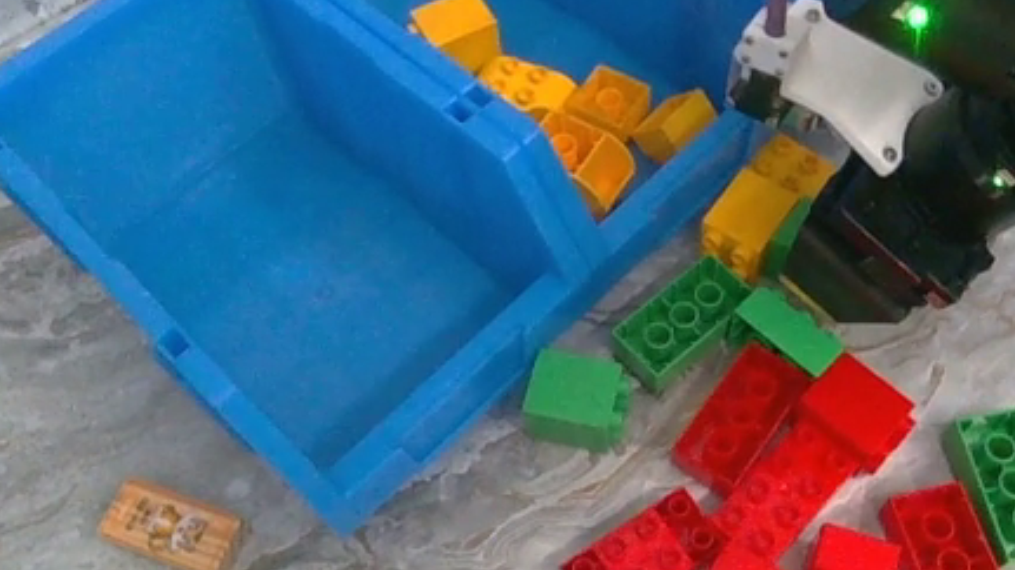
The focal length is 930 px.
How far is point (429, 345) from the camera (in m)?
0.451
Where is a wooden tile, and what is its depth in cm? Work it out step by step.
Location: (170, 526)
Endpoints: (160, 561), (184, 495)
Size in pixels = sqrt((184 - 160)^2 + (561 - 495)^2) = 70 px
Physical size ≈ 3.0 cm
Distance = focal length * physical size / size in pixels = 930 * 3.0 / 70 = 39.9 cm
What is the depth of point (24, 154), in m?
0.420
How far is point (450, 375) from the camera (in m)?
0.385
